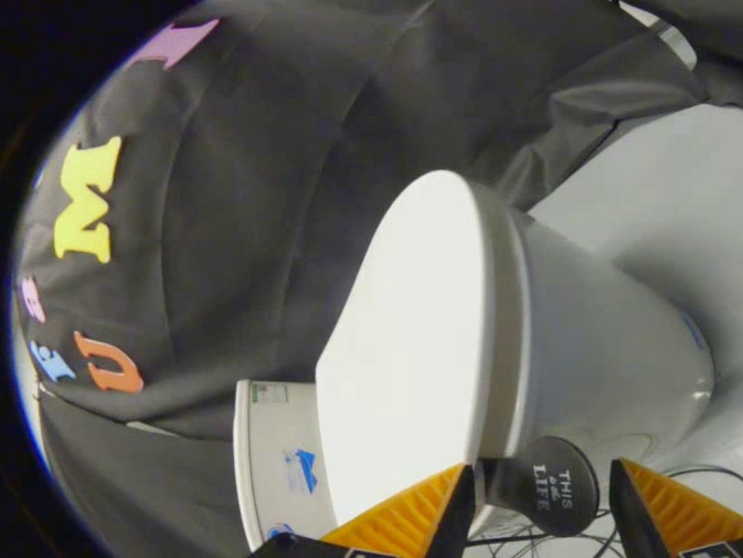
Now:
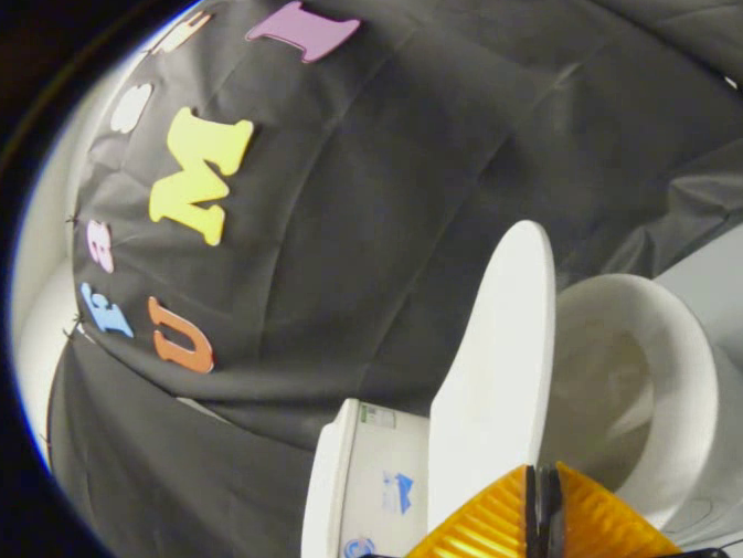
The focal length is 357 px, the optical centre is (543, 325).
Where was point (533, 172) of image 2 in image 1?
[399, 110]
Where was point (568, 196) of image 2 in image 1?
[440, 126]
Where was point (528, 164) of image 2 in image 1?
[392, 102]
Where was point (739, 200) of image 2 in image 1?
[626, 105]
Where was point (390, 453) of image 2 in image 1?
[286, 429]
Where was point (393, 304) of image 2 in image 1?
[283, 273]
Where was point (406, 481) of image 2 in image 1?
[308, 456]
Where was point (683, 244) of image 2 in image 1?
[574, 156]
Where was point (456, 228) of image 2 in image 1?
[326, 181]
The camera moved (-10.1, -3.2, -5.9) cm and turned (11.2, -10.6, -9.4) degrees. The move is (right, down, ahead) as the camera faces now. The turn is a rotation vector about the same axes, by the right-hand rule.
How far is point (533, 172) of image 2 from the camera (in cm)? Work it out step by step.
In image 1: (399, 110)
Lens distortion: too large to triangulate
Depth by eye ≈ 82.5 cm
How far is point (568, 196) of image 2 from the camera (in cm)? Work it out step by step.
In image 1: (440, 126)
Lens distortion: too large to triangulate
Depth by eye ≈ 88.5 cm
